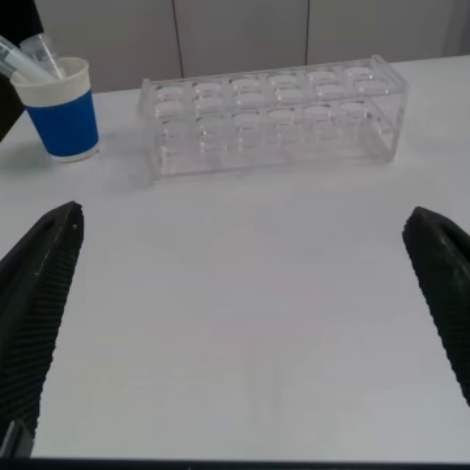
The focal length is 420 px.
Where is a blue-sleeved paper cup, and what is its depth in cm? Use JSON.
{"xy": [59, 99], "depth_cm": 41.4}
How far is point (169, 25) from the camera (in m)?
1.273
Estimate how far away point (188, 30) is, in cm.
130.1
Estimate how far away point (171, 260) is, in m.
0.331
